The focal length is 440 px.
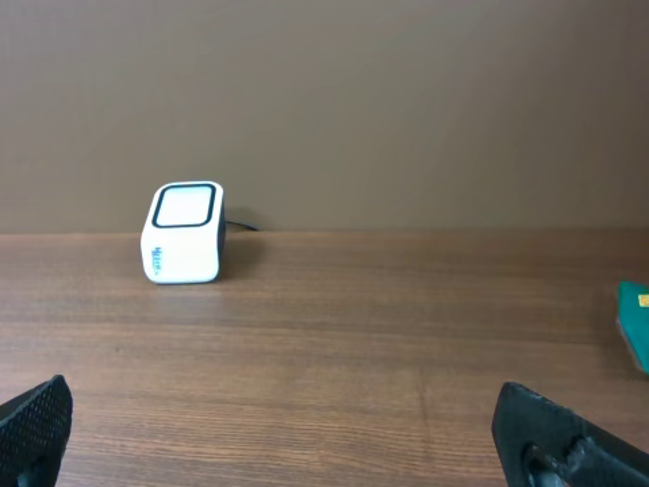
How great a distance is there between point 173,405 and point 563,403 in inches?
11.75

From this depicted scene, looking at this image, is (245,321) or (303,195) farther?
(303,195)

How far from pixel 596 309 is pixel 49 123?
70.3 centimetres

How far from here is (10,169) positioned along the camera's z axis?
60.2cm

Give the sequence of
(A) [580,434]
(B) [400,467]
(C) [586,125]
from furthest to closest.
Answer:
(C) [586,125] > (B) [400,467] > (A) [580,434]

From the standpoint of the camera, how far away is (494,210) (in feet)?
2.080

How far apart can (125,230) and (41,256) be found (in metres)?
0.120

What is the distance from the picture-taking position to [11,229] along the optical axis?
0.643m

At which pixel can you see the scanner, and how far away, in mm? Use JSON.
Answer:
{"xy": [184, 233], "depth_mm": 492}

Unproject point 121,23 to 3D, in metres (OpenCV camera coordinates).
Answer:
(-0.254, -0.275, 0.522)

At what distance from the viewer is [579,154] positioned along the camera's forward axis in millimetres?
601

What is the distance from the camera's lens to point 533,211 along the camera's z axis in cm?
63.5

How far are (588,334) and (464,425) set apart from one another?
0.583ft

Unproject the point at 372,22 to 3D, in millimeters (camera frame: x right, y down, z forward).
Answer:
(56, -264, 528)

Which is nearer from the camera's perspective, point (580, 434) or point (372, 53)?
point (580, 434)

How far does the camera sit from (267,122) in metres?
0.578

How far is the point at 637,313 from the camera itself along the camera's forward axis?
40.9 cm

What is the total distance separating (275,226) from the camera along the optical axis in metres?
0.644
